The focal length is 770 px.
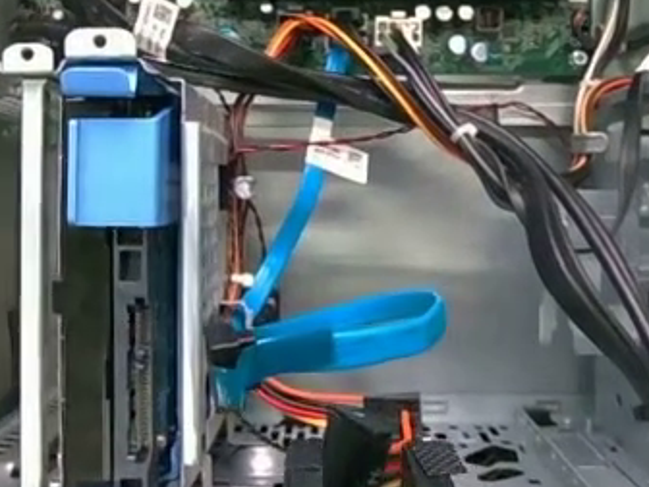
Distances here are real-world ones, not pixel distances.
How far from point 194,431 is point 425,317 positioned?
0.066m

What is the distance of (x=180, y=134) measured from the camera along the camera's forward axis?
0.196m

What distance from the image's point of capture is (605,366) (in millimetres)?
321

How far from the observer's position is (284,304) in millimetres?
345

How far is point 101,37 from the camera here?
183 millimetres

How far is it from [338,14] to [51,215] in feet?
0.499

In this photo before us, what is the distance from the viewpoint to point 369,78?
27.9cm

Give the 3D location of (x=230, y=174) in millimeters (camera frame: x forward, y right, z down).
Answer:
(264, -32, -24)

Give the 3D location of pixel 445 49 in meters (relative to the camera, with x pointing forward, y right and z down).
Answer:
(0.317, 0.051, -0.082)

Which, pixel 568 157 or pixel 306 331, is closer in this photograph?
pixel 306 331

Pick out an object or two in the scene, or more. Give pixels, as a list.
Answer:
- dark connector (344, 455)

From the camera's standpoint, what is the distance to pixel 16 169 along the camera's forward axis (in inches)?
13.15

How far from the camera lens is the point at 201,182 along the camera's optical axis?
20.3cm

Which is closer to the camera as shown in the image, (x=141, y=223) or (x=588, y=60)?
(x=141, y=223)

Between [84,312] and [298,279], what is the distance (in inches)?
6.28

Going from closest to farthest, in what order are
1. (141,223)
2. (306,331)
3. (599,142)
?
(141,223)
(306,331)
(599,142)

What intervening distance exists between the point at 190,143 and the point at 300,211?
0.083 m

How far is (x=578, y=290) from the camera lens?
22.1cm
